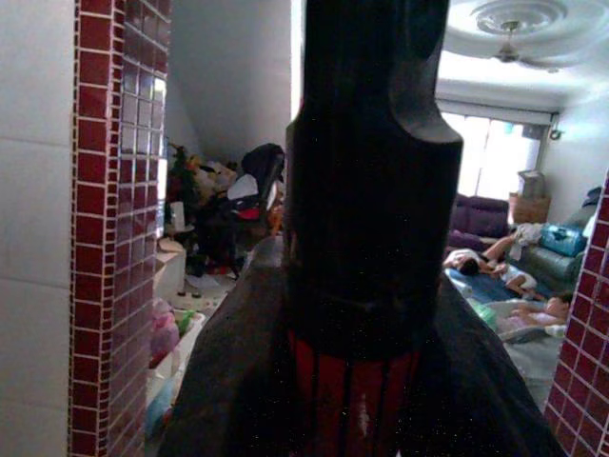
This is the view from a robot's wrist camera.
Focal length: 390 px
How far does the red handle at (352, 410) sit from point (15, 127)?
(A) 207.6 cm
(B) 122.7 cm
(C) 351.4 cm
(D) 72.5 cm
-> D
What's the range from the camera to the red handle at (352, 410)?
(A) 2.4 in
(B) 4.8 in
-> A
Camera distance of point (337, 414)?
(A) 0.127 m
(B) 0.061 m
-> B
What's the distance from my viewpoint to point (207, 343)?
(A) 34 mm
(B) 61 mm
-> B
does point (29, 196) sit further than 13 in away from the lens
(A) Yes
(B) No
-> A
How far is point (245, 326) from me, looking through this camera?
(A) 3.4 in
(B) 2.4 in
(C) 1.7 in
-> B
